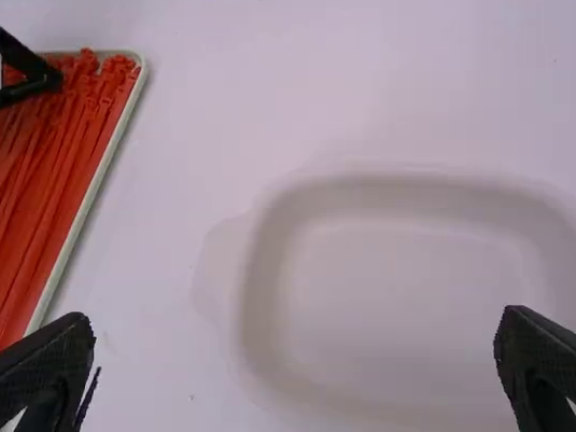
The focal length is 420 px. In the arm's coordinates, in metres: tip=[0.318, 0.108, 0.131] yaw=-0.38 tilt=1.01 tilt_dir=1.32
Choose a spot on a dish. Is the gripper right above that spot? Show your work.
Dish: pixel (410, 190)
Spot straight below the gripper: (355, 392)
Offset right in the image ≈ 0.044 m
Offset up in the image ≈ 0.111 m
Image right, in the arm's axes = (cos(yaw), sin(yaw)) = (cos(-0.38), sin(-0.38)) = (0.929, -0.371)
Image up, in the arm's axes = (-sin(yaw), cos(yaw)) = (0.371, 0.929)
Move = offset right × image right + offset up × image up = 0.044 × (0.929, -0.371) + 0.111 × (0.371, 0.929) = (0.082, 0.087) m
New position = tip + move = (0.318, 0.108) + (0.082, 0.087) = (0.400, 0.195) m
Distance to move = √(0.082² + 0.087²) = 0.120 m
Lined up (within 0.02 m)? 0.120 ≥ 0.02, so no
